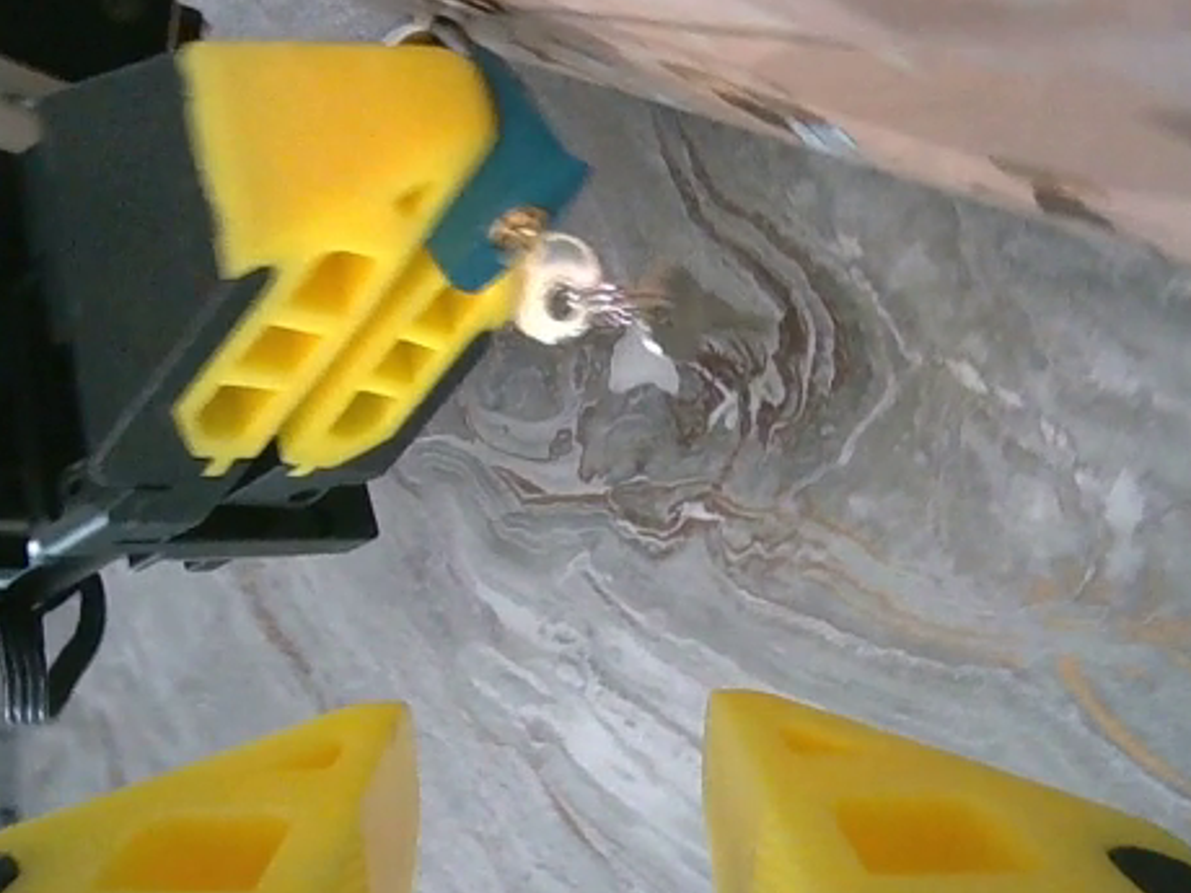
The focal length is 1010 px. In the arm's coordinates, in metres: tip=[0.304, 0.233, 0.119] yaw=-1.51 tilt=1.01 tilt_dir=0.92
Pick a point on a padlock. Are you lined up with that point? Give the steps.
Padlock: at (526, 179)
Going straight down, the gripper lands at: (1061, 638)
Error right in the image ≈ -0.024 m
Error up in the image ≈ 0.064 m
Image right, in the arm's axes = (cos(yaw), sin(yaw)) = (cos(-1.51), sin(-1.51)) = (0.061, -0.998)
Image up, in the arm's axes = (-sin(yaw), cos(yaw)) = (0.998, 0.061)
Move = error right × image right + error up × image up = -0.024 × (0.061, -0.998) + 0.064 × (0.998, 0.061) = (0.062, 0.028) m
Goal = tip + move = (0.304, 0.233) + (0.062, 0.028) = (0.366, 0.261) m
Distance to move = √(0.062² + 0.028²) = 0.068 m
Lined up (within 0.02 m)? 0.068 ≥ 0.02, so no
